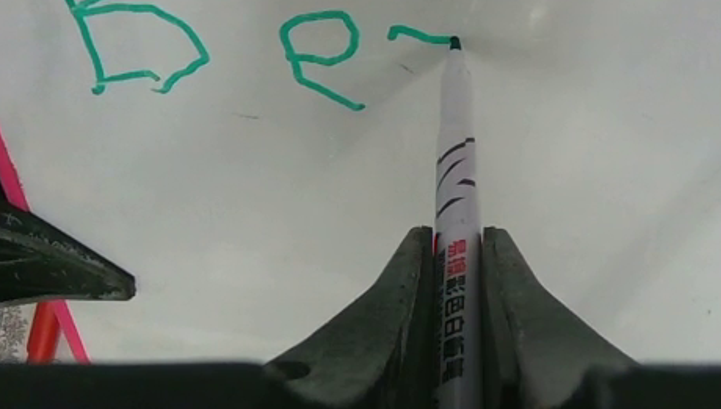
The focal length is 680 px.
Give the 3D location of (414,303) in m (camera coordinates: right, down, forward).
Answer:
(0.008, 0.014, 0.101)

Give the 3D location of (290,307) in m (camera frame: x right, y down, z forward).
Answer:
(-0.027, 0.041, 0.285)

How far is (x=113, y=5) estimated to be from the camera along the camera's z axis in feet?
0.64

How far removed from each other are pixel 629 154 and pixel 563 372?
143mm

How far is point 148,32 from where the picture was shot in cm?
19.8

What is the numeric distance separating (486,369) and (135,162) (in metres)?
0.17

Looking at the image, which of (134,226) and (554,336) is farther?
(134,226)

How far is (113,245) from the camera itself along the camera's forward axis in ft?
0.90

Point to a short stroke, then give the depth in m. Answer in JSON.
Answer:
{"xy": [422, 36], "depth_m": 0.183}

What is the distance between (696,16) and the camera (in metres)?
0.16

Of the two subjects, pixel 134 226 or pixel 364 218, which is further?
pixel 134 226

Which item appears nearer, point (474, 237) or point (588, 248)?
point (474, 237)

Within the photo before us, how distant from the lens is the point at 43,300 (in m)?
0.29

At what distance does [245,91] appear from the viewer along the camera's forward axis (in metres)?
0.21

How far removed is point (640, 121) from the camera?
0.622 ft

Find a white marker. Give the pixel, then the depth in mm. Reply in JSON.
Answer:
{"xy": [455, 160], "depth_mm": 145}

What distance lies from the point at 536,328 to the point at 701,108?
0.418 feet

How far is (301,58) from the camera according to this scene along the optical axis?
19.6 centimetres
